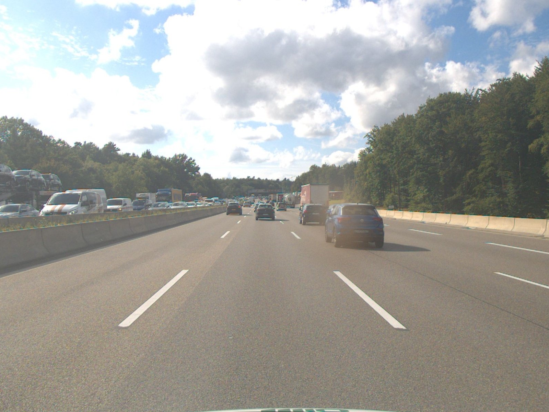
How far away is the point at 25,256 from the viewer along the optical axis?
14159 millimetres

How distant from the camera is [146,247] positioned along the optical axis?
19313 mm

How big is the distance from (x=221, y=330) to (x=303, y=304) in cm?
218

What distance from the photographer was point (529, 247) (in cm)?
2024

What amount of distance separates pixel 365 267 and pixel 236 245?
7.65 meters

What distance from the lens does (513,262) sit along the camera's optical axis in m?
14.9

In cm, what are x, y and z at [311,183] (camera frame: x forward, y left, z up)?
(7126, -474, 274)

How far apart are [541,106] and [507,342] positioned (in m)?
74.3

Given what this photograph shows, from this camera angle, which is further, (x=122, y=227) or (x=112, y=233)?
(x=122, y=227)

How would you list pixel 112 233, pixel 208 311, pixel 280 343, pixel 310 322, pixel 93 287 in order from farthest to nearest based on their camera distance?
pixel 112 233 → pixel 93 287 → pixel 208 311 → pixel 310 322 → pixel 280 343

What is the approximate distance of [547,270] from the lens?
43.3 feet

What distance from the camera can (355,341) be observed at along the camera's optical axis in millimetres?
6357

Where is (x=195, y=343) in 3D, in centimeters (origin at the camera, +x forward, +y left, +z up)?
(616, 88, -145)

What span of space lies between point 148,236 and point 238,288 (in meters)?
16.4

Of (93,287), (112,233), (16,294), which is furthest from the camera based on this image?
(112,233)

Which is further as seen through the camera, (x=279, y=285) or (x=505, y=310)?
(x=279, y=285)

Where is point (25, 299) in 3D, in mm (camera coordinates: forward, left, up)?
(8832, 3968, -1418)

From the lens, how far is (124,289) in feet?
32.9

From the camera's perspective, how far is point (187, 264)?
1415 cm

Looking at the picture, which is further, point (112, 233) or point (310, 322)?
point (112, 233)

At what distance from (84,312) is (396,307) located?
14.9 feet

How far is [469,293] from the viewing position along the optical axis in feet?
31.4

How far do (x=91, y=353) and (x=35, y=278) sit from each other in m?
6.43
